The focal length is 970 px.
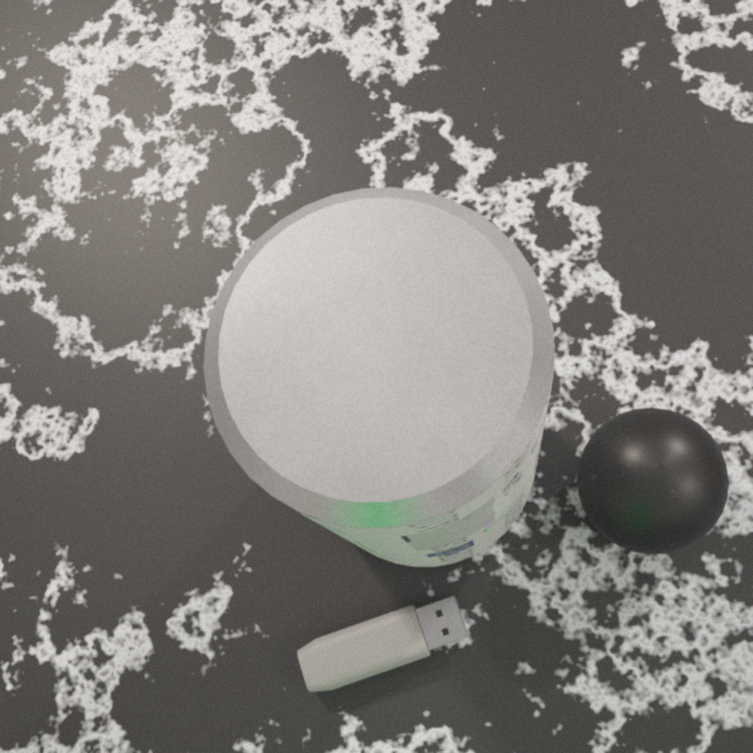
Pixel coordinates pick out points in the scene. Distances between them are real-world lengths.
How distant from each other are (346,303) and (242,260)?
24 mm

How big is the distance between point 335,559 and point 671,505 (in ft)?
0.329

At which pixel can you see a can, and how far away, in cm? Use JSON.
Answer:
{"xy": [385, 372], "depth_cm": 17.5}

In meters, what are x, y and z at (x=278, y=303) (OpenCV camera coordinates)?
(-0.018, -0.014, 0.181)

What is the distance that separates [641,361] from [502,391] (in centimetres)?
13.5

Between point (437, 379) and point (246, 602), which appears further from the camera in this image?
point (246, 602)

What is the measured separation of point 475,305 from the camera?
17.6 centimetres

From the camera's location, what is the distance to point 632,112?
31.4cm

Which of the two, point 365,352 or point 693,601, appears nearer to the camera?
point 365,352

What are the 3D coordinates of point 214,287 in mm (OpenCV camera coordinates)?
(-53, -29, 317)

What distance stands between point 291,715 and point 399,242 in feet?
0.527

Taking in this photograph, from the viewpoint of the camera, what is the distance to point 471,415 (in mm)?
171

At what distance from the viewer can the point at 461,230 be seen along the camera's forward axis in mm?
180

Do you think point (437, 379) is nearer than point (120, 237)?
Yes

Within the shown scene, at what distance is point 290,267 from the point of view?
7.19 inches

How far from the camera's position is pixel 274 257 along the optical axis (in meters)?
0.184

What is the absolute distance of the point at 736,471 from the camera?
281 millimetres

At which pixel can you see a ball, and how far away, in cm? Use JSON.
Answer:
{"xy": [653, 480], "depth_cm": 24.5}

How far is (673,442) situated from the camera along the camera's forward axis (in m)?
0.248
